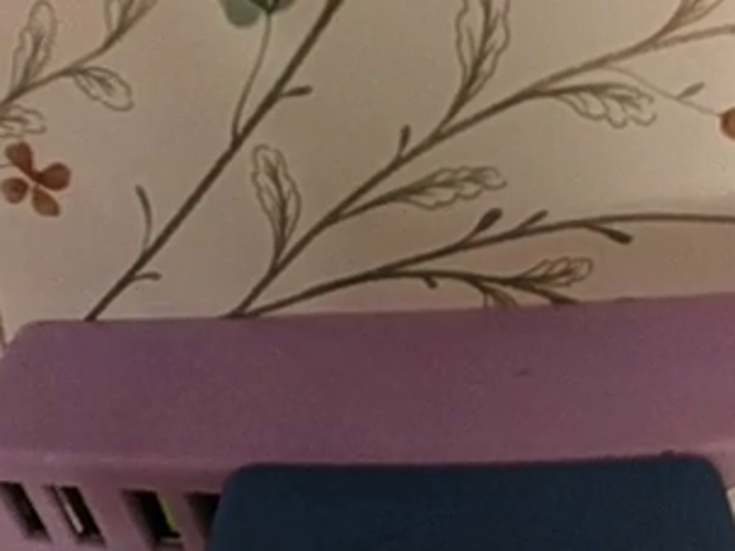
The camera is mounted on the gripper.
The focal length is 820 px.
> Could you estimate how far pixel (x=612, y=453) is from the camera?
89 millimeters
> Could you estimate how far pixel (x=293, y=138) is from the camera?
108 millimeters
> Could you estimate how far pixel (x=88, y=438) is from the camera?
104 millimeters
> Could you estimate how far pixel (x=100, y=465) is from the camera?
101 millimeters
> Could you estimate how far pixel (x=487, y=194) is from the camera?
109 millimeters
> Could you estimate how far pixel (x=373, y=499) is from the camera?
88 millimeters
